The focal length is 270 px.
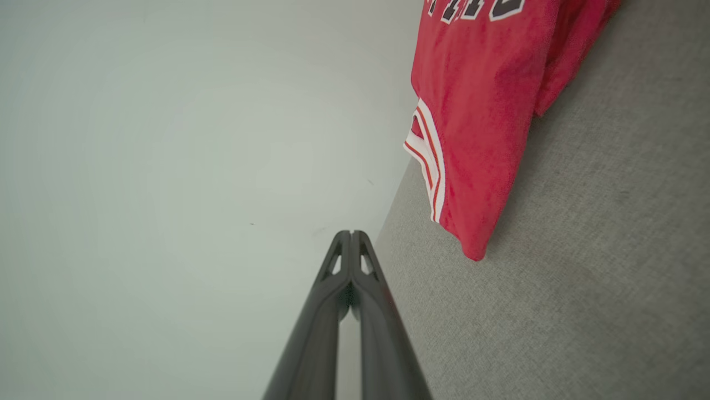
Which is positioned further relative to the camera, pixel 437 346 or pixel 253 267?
pixel 253 267

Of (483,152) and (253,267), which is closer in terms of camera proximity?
(483,152)

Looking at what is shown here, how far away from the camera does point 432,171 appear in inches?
10.44

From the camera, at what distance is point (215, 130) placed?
582 mm

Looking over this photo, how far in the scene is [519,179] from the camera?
18.6cm

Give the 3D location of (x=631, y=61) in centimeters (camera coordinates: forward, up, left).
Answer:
(13.4, 8.4, -14.7)

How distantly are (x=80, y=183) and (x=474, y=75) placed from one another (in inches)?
32.94

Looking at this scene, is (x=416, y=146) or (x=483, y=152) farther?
(x=416, y=146)

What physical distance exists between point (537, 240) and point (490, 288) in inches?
1.79

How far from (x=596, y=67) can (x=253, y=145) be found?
58.1 centimetres

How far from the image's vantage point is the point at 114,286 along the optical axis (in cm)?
73.9

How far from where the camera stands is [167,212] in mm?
658

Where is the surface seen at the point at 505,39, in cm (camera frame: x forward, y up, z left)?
(15.5, 10.7, -8.9)

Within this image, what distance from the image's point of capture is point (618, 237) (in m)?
0.12

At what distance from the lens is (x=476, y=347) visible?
0.19 meters

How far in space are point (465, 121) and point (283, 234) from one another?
58.2cm

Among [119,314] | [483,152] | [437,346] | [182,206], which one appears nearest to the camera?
[483,152]

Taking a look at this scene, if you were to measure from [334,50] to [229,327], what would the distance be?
79.7cm

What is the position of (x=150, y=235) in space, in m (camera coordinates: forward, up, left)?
(0.681, -0.033, 0.511)

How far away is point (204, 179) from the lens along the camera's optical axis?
628 mm

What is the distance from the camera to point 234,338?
848mm

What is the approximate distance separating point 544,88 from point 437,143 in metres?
0.08

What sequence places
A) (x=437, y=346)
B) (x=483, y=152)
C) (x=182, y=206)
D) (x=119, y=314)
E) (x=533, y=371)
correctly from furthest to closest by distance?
(x=119, y=314)
(x=182, y=206)
(x=437, y=346)
(x=483, y=152)
(x=533, y=371)
